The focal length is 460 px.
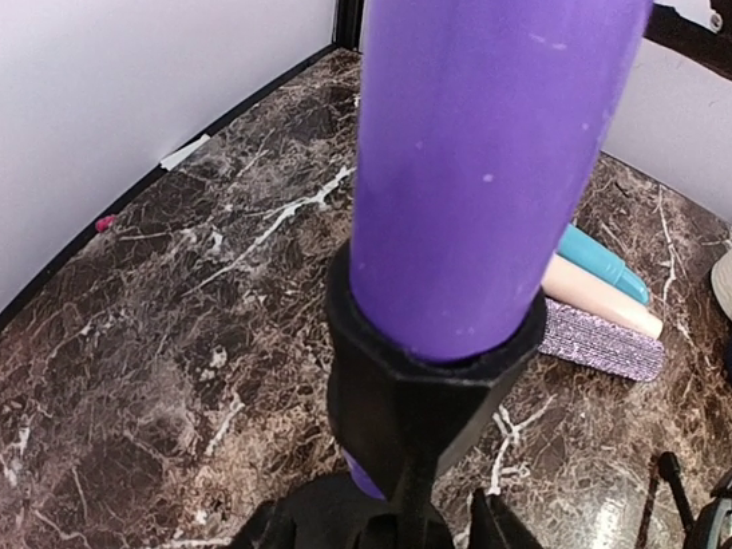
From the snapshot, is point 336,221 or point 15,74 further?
point 336,221

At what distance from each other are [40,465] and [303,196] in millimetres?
305

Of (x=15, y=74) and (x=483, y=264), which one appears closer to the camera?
(x=483, y=264)

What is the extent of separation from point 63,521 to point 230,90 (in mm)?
461

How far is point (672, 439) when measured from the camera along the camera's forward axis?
291 mm

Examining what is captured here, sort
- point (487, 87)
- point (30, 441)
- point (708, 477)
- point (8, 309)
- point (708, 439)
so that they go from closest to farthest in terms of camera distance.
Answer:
point (487, 87) < point (30, 441) < point (708, 477) < point (708, 439) < point (8, 309)

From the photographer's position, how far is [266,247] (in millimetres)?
365

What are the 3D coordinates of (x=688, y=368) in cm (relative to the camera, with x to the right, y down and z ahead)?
(28.6, 8.4, 33.2)

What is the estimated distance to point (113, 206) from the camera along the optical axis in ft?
1.305

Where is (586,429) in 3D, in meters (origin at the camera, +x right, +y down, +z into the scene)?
(0.161, 0.113, 0.295)

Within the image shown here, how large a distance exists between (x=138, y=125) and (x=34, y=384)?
10.00 inches

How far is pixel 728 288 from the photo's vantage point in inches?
14.41

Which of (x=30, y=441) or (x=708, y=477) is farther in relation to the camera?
(x=708, y=477)

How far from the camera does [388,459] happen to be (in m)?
0.081

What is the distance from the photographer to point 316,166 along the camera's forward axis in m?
0.430

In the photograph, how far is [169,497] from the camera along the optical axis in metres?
0.241

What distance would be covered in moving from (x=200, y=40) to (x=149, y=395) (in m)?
0.343

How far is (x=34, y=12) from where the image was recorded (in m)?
0.232

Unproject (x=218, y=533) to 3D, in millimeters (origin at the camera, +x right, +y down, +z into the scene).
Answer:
(-87, 153, 233)

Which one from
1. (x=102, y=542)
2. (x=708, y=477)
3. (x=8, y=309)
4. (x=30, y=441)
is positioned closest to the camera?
(x=102, y=542)

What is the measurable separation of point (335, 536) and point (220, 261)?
221 mm

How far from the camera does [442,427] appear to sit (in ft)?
0.234

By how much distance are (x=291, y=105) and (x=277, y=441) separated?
14.51 inches
